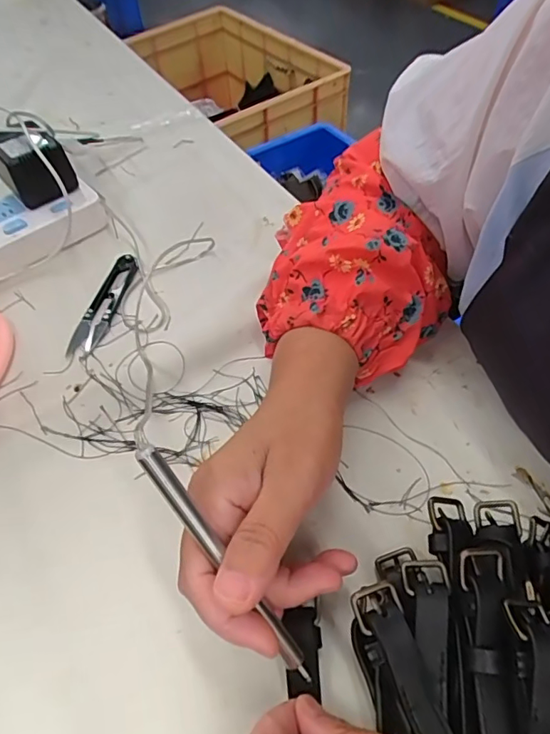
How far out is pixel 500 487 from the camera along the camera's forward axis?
30.5cm

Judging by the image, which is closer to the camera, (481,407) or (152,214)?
(481,407)

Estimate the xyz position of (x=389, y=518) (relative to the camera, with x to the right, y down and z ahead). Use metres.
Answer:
(0.066, 0.087, 0.300)

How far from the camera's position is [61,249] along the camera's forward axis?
1.453 feet

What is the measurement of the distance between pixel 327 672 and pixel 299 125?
1322 mm

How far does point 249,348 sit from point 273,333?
57mm

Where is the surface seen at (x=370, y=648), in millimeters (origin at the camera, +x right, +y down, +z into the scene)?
(43, 125, 231)

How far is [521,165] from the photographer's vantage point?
0.24 metres

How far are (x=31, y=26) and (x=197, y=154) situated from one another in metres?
0.33

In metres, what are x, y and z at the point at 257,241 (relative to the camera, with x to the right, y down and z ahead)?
(-0.015, -0.106, 0.441)

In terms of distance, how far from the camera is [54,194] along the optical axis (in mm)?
419

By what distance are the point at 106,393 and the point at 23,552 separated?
10.5cm

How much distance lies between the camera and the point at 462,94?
0.923 ft

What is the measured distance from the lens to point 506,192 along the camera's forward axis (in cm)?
24.9

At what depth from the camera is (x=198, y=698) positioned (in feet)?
0.83

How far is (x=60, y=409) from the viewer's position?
33.8 centimetres

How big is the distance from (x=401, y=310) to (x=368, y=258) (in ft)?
0.12

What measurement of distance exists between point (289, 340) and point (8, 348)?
21.2 centimetres

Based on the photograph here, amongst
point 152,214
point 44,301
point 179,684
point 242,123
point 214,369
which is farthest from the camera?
point 242,123

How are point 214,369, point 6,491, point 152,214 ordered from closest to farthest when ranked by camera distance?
point 6,491, point 214,369, point 152,214

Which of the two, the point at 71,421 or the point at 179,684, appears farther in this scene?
the point at 71,421

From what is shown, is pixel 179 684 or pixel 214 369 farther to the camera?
pixel 214 369

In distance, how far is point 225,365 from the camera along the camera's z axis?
1.199 ft
